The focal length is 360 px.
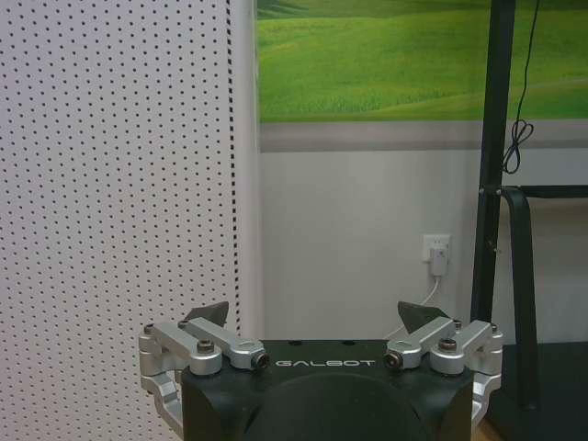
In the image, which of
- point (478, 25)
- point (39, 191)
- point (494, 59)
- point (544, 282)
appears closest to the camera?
point (39, 191)

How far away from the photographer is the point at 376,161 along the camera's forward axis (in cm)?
105.3

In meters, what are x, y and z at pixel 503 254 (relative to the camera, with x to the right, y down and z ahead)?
(0.638, 0.090, 1.109)

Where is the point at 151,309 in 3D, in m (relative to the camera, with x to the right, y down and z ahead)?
(-0.227, 0.131, 0.564)

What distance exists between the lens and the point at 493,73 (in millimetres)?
899

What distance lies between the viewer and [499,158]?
923mm

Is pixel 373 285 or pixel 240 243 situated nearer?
pixel 240 243

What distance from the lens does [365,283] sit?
43.75 inches

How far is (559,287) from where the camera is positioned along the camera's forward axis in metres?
1.130

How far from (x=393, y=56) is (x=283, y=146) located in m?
0.398

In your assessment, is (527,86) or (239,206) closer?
(239,206)

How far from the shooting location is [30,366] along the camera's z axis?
572 millimetres

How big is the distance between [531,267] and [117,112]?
0.892 metres

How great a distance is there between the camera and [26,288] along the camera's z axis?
55.0cm

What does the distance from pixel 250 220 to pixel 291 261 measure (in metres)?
0.527

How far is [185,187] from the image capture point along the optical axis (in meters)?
0.537

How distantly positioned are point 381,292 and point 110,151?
859 mm

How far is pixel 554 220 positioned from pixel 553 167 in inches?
6.26

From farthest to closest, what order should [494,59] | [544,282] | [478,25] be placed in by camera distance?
[544,282] → [478,25] → [494,59]

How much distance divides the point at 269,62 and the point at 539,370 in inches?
44.11

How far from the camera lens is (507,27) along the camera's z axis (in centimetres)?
87.4

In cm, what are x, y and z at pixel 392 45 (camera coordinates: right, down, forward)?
(27.0, -50.4, 100.3)

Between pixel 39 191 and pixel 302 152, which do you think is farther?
pixel 302 152
